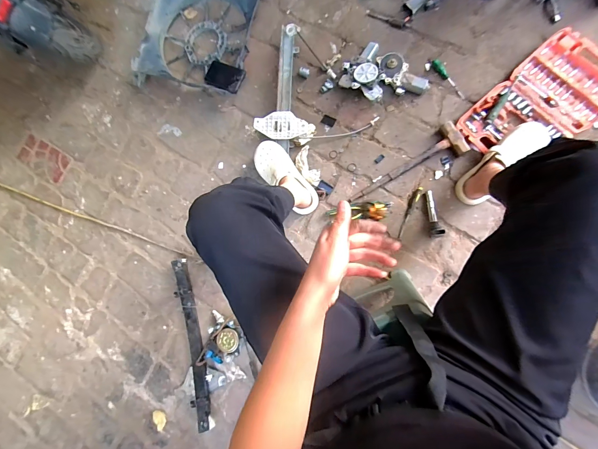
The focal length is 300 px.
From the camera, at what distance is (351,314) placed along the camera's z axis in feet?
1.68

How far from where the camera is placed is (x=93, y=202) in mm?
1068

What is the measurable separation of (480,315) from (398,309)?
0.16m

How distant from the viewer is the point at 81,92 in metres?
1.09

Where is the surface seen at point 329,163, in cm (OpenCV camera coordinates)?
(9.8, -19.2, 93.1)

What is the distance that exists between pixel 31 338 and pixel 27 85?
0.96 m

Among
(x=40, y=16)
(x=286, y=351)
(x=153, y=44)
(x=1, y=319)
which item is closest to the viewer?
(x=286, y=351)

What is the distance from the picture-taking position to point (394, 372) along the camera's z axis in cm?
41.3

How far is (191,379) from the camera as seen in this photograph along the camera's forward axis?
949 millimetres

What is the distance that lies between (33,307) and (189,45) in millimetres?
1124

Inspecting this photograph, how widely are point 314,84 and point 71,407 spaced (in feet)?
4.66

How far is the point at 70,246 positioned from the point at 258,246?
0.98 meters

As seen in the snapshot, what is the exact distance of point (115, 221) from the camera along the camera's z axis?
1040mm

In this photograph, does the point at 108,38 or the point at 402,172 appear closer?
the point at 402,172

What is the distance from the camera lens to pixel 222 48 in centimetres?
101.4

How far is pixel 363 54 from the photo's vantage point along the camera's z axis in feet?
2.96

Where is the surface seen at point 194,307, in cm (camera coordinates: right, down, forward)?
(-34.2, 27.2, 97.1)

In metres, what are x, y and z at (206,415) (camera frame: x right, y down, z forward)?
(-0.282, 0.580, 0.899)

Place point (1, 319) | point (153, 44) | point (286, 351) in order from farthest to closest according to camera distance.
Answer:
point (1, 319)
point (153, 44)
point (286, 351)

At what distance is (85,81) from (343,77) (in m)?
0.95

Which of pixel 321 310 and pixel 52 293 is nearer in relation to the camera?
pixel 321 310

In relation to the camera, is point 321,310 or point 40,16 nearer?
point 321,310

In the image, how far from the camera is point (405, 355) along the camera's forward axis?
425mm
